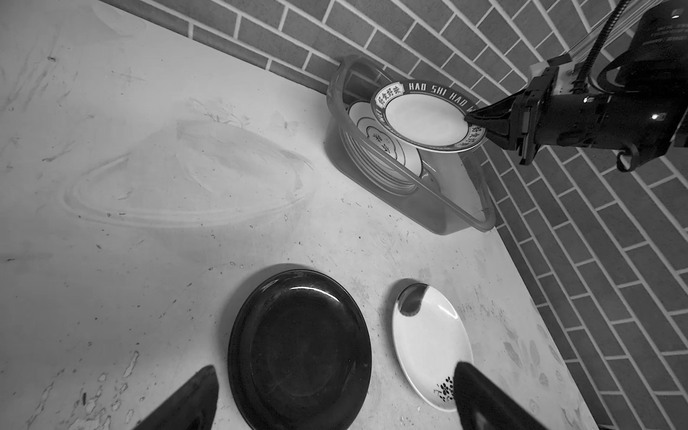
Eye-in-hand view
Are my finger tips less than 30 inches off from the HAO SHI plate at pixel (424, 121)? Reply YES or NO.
YES
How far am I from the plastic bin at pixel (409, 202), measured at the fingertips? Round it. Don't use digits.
fifteen inches
